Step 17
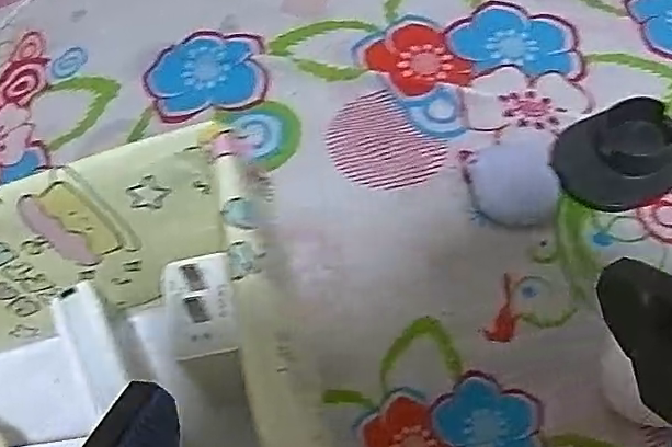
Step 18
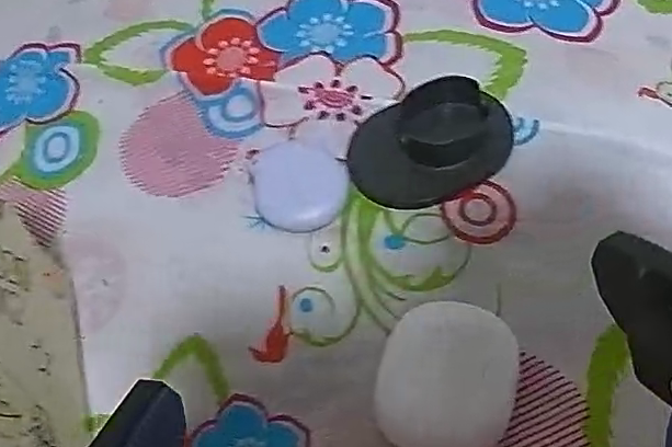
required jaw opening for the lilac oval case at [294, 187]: 3.9 cm.
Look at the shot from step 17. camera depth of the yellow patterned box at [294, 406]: 16.1 cm.
